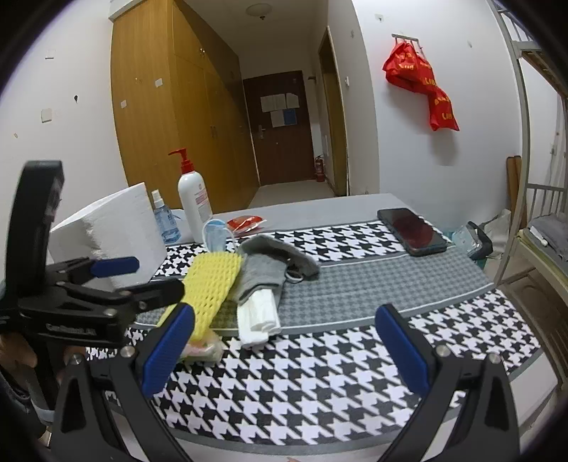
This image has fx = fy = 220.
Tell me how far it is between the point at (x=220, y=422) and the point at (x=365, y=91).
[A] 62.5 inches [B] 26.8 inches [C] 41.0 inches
[A]
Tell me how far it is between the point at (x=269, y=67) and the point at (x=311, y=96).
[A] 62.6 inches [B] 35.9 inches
[B]
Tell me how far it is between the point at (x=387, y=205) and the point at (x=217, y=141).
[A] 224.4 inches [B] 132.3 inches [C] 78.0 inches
[C]
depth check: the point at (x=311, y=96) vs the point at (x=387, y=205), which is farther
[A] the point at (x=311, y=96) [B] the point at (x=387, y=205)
[A]
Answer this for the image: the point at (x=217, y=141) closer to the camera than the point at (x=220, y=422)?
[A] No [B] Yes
[A]
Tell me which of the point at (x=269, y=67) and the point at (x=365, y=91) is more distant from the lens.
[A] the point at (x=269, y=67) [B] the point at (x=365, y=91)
[A]
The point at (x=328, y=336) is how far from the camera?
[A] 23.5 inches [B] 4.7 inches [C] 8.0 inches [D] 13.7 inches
[C]
